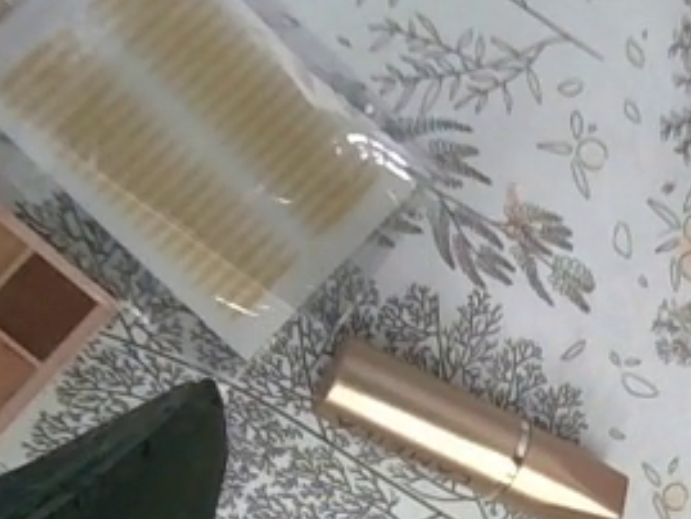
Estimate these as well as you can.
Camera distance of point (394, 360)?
Point (394, 360) sits about 26.1 centimeters away.

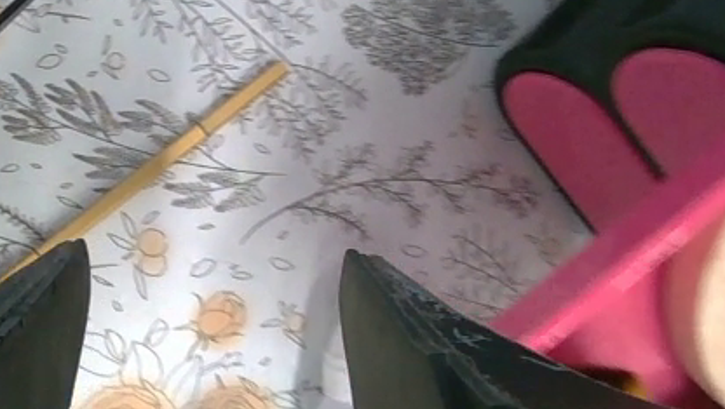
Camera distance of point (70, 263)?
Point (70, 263) sits about 12.8 centimeters away.

